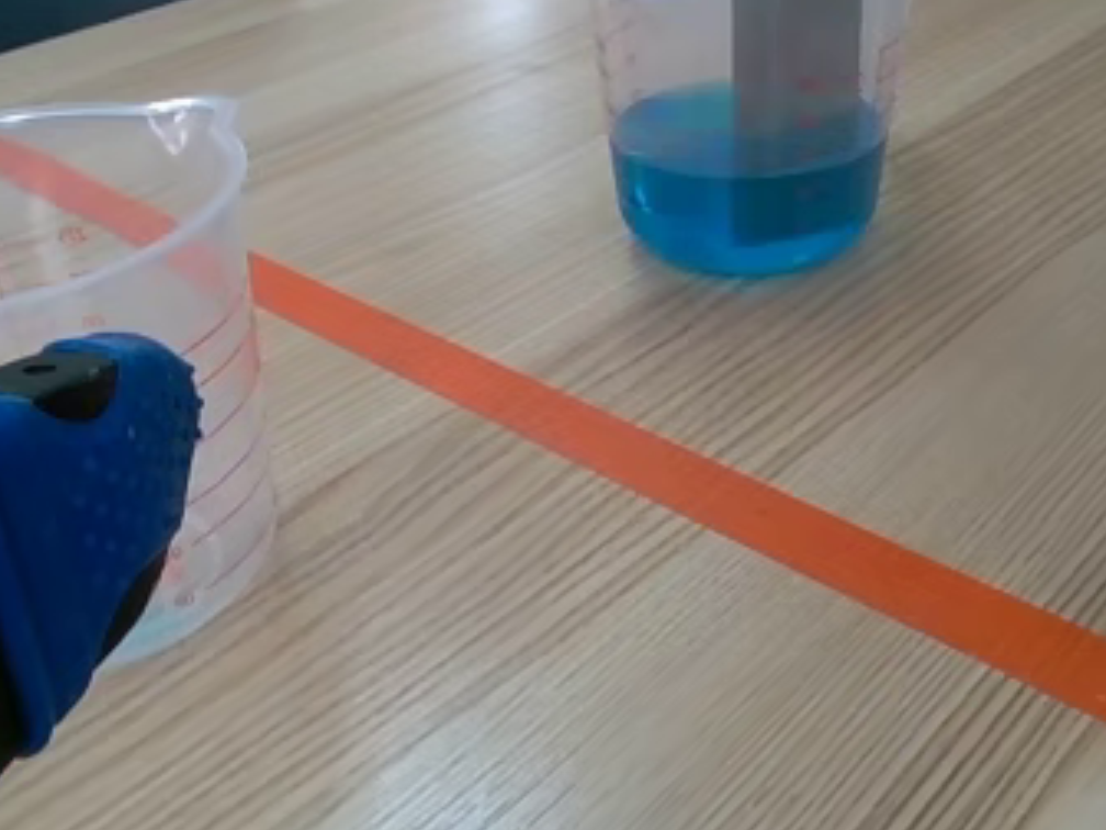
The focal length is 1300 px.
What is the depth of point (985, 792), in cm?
21.5
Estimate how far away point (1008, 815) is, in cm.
21.1
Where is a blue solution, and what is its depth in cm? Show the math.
Location: (775, 195)
Edge pixels: (612, 166), (877, 197)
Span in the image = √((877 − 612)² + (197 − 166)²) = 267 px
True span ≈ 7.5 cm
Depth = focal length × true span ÷ span in the image = 1300 × 7.5 ÷ 267 = 36.5 cm
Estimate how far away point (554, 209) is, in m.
0.420
